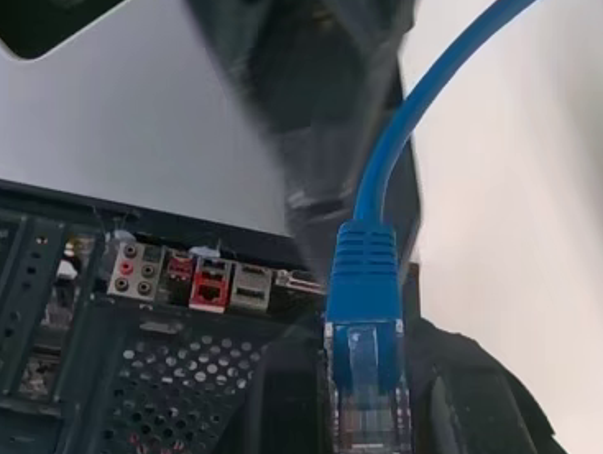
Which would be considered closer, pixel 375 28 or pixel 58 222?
pixel 375 28

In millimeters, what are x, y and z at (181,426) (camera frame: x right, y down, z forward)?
(-55, 92, 293)

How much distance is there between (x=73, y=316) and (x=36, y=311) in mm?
17

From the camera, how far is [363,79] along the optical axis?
8.3 cm

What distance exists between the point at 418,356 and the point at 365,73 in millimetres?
36

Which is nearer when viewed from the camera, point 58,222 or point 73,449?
point 73,449

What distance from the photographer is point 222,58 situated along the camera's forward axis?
3.35 inches

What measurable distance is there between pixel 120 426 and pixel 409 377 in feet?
0.772

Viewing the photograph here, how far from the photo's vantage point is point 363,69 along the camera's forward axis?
0.273ft

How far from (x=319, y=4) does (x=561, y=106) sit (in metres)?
0.215

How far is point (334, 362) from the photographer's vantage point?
0.084 metres

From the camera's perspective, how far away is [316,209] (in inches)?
3.34

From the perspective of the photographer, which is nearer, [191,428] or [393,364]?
[393,364]

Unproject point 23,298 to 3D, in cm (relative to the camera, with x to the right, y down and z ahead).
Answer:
(-13.4, 3.5, 31.3)

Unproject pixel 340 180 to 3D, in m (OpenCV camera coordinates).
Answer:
(0.005, -0.006, 0.083)

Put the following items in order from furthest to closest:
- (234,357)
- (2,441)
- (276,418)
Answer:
(234,357), (2,441), (276,418)

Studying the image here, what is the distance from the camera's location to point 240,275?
34.9cm

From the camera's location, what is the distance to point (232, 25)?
0.279ft

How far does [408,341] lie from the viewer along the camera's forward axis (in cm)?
8.5

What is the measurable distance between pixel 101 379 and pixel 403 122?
0.241 meters

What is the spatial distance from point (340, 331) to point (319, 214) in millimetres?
16

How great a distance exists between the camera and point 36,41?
141 millimetres

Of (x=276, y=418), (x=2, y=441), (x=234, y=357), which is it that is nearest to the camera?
(x=276, y=418)
